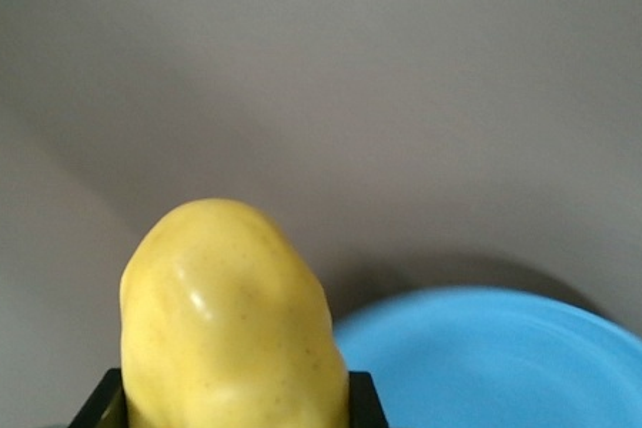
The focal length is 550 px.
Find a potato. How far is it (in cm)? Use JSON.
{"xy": [236, 375], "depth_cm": 11.9}
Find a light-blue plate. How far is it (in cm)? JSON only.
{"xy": [492, 371], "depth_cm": 25.5}
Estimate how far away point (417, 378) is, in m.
0.261
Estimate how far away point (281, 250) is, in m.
0.137
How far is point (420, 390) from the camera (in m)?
0.262
